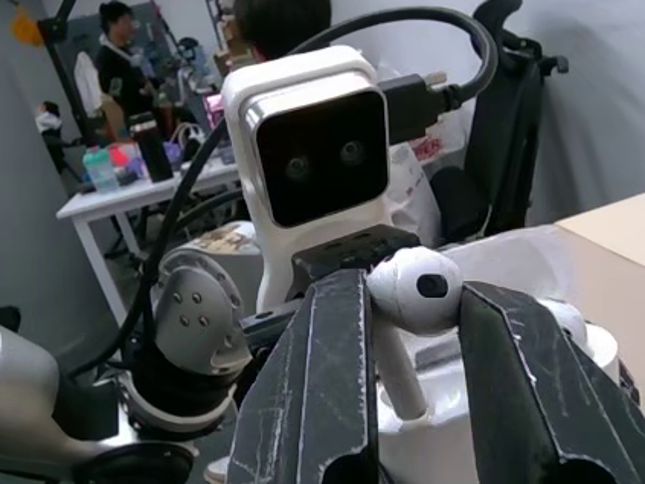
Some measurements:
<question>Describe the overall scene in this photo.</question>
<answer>Two dark gripper jaws are in the foreground, around a small white rounded object with a black oval spot. Behind them are a robot arm and a white device with a glossy black front and a thick black cable. The background is a cluttered room with people, a white table holding bottles and other items, and a black chair.</answer>
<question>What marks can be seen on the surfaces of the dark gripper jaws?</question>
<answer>Pale scratches and worn edges</answer>
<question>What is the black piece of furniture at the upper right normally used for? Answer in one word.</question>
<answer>Sitting</answer>
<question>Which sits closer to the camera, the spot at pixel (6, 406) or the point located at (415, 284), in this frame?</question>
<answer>The point located at (415, 284) sits closer.</answer>
